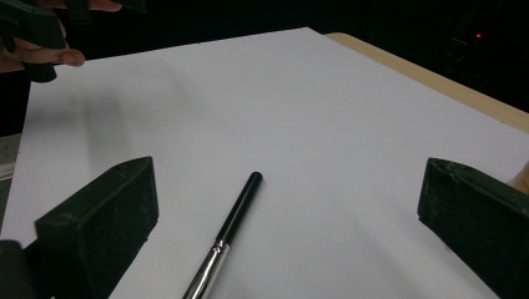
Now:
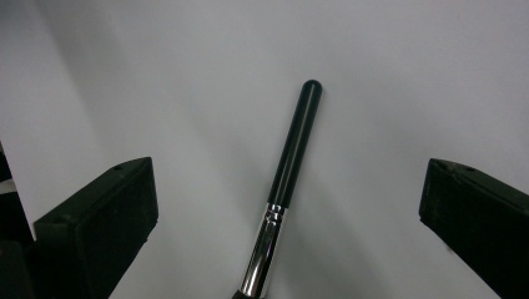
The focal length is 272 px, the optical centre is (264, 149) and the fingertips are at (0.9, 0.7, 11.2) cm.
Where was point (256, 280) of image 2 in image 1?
[196, 298]
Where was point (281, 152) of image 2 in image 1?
[230, 210]
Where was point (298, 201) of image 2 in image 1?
[238, 246]
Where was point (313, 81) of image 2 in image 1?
[257, 172]
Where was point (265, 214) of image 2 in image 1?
[212, 247]
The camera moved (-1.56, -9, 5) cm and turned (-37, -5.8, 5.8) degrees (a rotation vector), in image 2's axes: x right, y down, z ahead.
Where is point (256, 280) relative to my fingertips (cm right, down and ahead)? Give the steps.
Match in image 1: (196, 298)
Lens distortion: small
Corrected for the turn = (196, 298) rotated by (37, 5.8, -5.8) degrees = (237, 113)
Parallax in y = 113 - 280 = -167 px
Pixels from centre = 113 - 149 = -36 px
Depth = (focal length × move down - pixels from centre × move ahead) / parallax = (272 × (-9) - (-36) × 5) / (-167) = (-2448 - (-180)) / (-167) = -2268 / (-167) = 13.6 cm
Right of the camera = (x - centre x) × depth / focal length = (256 - 264) × 13.6 / 272 = -0.4 cm
Down from the camera = (y - centre y) × depth / focal length = (280 - 149) × 13.6 / 272 = 6.5 cm
From the fingertips = (right, down, depth) - fingertips = (-0.4, 6.5, 13.6) - (0.9, 0.7, 11.2) = (-1.3, 5.8, 2.4) cm
Would the fingertips close on that exact spot? no
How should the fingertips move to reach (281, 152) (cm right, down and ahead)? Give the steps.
Match in image 1: (230, 210)
Lens distortion: small
Corrected for the turn = (230, 210) rotated by (37, 5.8, -5.8) degrees = (254, 28)
Parallax in y = 28 - 152 = -124 px
Pixels from centre = 28 - 149 = -121 px
Depth = (focal length × move down - pixels from centre × move ahead) / parallax = (272 × (-9) - (-121) × 5) / (-124) = (-2448 - (-605)) / (-124) = -1843 / (-124) = 14.9 cm
Right of the camera = (x - centre x) × depth / focal length = (281 - 264) × 14.9 / 272 = 0.9 cm
Down from the camera = (y - centre y) × depth / focal length = (152 - 149) × 14.9 / 272 = 0.2 cm
From the fingertips = (right, down, depth) - fingertips = (0.9, 0.2, 14.9) - (0.9, 0.7, 11.2) = (0.0, -0.5, 3.7) cm
Would the fingertips close on that exact spot? no
